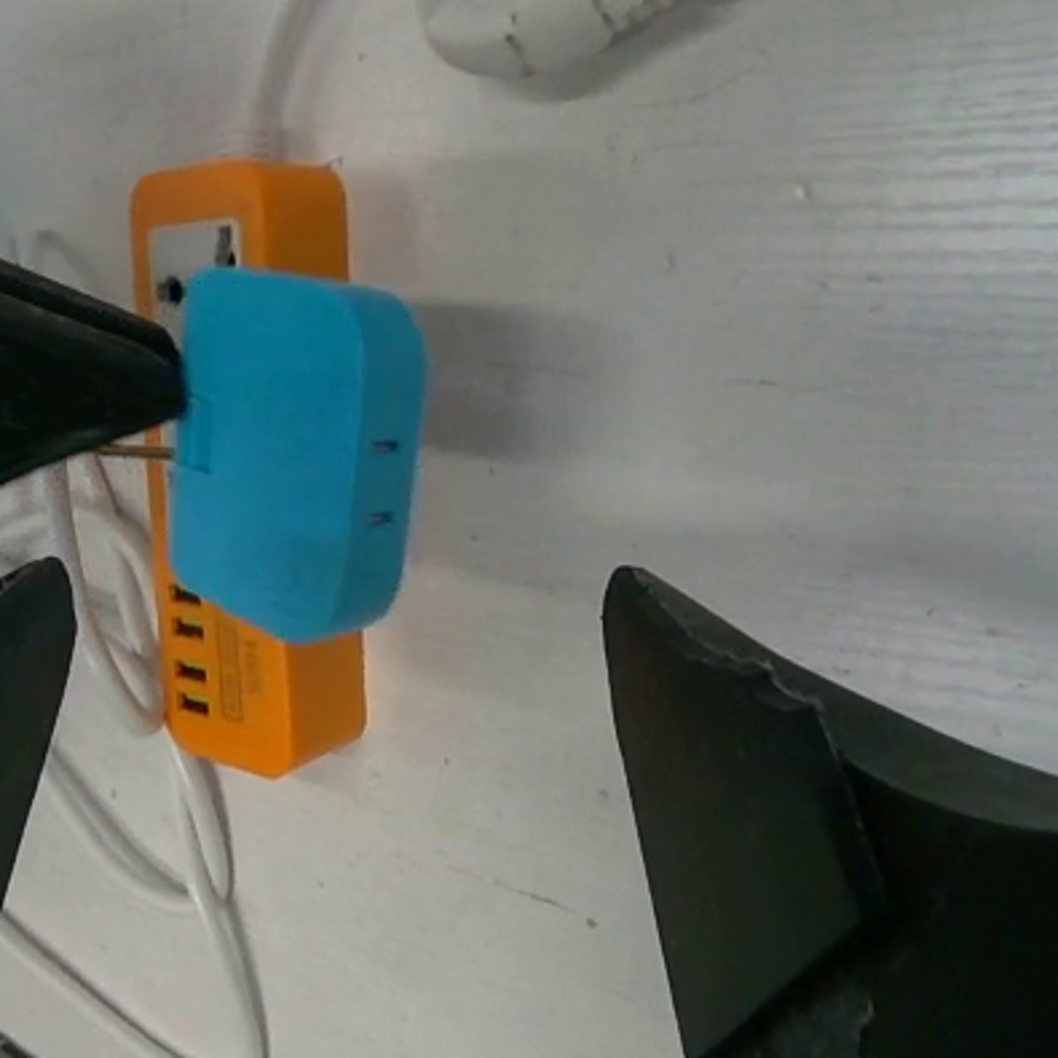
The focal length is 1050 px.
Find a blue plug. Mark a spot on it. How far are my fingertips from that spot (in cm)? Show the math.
Where the fingertips would meet: at (336, 588), depth ≈ 14.9 cm
Blue plug: at (306, 373), depth ≈ 17.8 cm
Ahead = object depth − fingertip depth = 17.8 − 14.9 = 2.9 cm
Right of the fingertips ≈ -0.6 cm
Down from the fingertips ≈ -3.3 cm
Straight-line distance = √(ahead² + right² + down²) = √(2.9² + (-0.6)² + (-3.3)²) = 4.4 cm
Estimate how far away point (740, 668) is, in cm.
10.4
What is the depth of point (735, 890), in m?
0.10
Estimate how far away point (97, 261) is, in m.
0.34
